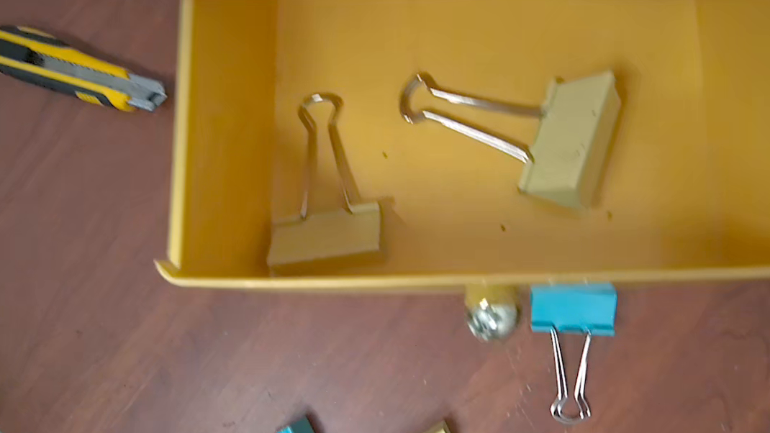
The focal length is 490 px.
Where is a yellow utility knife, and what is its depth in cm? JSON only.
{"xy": [18, 51], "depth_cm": 34.2}
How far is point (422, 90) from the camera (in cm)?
23.2
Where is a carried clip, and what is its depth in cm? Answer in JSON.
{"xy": [330, 234], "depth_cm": 22.2}
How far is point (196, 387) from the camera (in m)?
0.327
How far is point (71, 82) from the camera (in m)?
0.341
